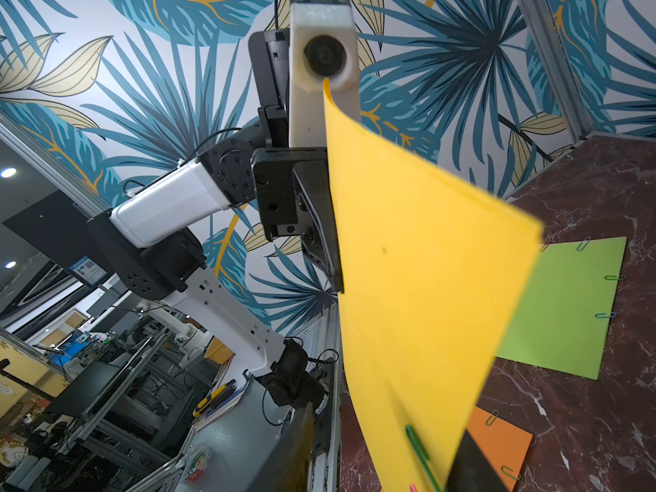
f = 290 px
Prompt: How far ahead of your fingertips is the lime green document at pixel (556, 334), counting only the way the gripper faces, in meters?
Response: about 0.24m

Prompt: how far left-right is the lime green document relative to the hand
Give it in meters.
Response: right 0.24m

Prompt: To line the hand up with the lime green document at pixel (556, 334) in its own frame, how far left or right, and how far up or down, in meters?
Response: right 0.24m, down 0.17m

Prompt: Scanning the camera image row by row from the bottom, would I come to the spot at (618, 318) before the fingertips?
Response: no

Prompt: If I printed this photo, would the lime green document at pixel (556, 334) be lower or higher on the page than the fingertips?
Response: higher

